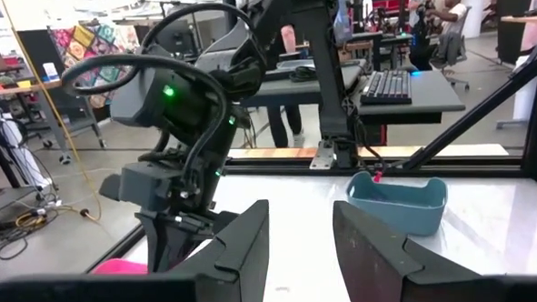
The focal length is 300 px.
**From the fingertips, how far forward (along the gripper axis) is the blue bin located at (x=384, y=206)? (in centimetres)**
31.2 centimetres.

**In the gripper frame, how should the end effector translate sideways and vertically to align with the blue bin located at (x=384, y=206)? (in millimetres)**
Right: 160 millimetres; down: 166 millimetres.

